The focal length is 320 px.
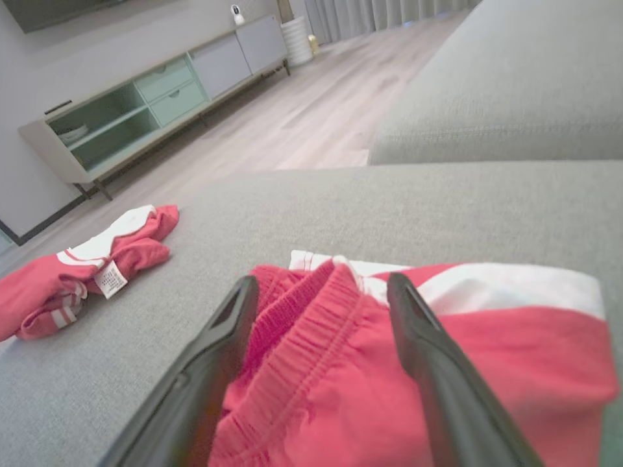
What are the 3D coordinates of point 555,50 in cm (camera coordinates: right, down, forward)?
(34.4, -25.8, 44.9)

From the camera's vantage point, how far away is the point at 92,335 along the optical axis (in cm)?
27.6

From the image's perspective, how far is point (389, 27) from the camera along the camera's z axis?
3256mm

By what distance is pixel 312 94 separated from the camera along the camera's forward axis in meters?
2.20

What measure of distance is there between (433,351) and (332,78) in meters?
2.55

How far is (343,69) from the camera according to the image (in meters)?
2.48

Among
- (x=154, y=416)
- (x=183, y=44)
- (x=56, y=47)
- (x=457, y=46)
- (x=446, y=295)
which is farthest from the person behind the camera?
(x=183, y=44)

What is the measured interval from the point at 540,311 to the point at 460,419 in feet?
0.25

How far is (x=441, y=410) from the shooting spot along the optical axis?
63 mm

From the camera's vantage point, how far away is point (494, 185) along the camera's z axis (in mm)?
251

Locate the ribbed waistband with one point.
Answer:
(305, 338)

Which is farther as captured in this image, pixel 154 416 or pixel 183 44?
pixel 183 44

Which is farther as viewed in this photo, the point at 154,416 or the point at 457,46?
the point at 457,46

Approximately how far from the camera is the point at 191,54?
2177 mm

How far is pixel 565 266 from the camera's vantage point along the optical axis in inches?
6.47

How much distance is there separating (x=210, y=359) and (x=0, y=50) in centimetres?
244.8

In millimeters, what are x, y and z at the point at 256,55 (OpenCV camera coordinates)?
(-434, -1394, 2619)

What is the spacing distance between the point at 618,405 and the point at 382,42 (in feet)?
10.43
